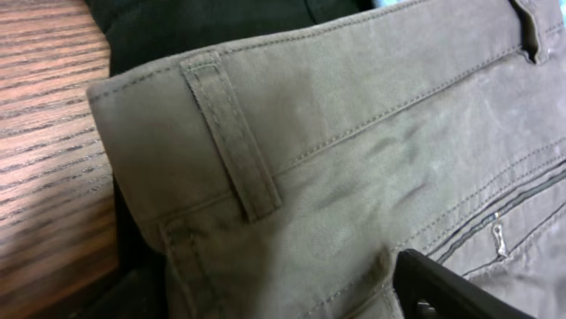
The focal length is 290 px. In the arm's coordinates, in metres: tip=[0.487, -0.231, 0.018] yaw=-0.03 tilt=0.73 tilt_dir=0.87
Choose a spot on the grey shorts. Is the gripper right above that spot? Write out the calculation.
Grey shorts: at (327, 145)
Where the gripper would land: (279, 263)
Gap right in the image ≈ 0.011 m
Gap up in the image ≈ 0.038 m
Image right, in the arm's axes = (cos(yaw), sin(yaw)) = (cos(-0.03), sin(-0.03)) = (1.000, -0.030)
Image up, in the arm's axes = (-sin(yaw), cos(yaw)) = (0.030, 1.000)
Move = gap right × image right + gap up × image up = 0.011 × (1.000, -0.030) + 0.038 × (0.030, 1.000) = (0.012, 0.038) m
Goal = tip + move = (0.487, -0.231) + (0.012, 0.038) = (0.499, -0.193) m
Distance to move = √(0.012² + 0.038²) = 0.040 m
Lined up (within 0.02 m)? 0.040 ≥ 0.02, so no
